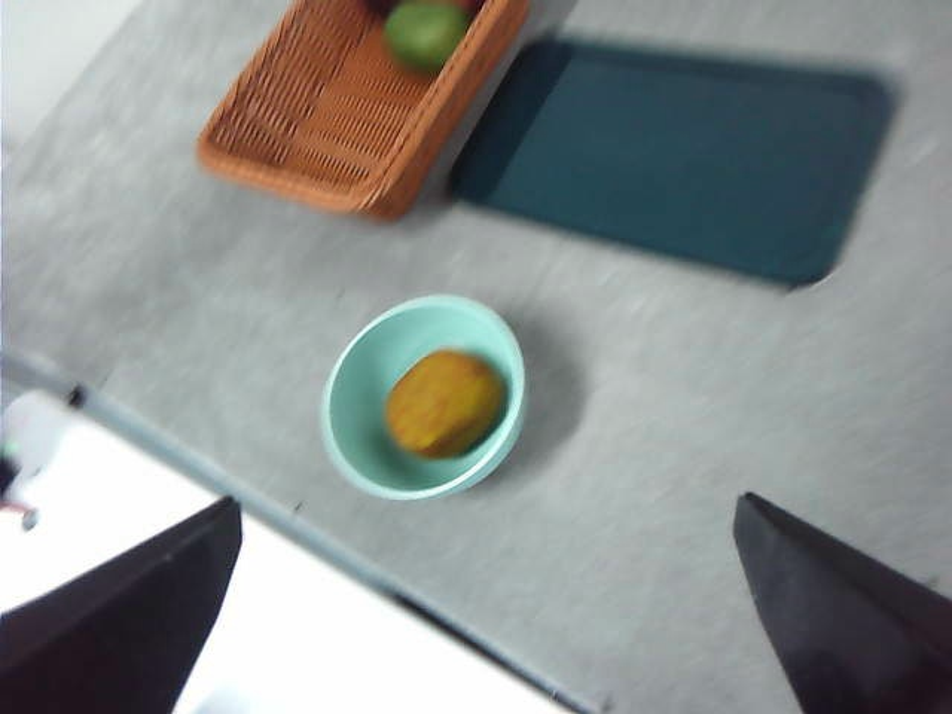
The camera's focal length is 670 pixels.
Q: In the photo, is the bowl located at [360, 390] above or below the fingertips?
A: above
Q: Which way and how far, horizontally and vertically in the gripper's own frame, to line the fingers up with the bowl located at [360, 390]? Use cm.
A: left 8.1; down 10.2
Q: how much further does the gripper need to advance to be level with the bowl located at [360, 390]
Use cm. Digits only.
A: 28.2
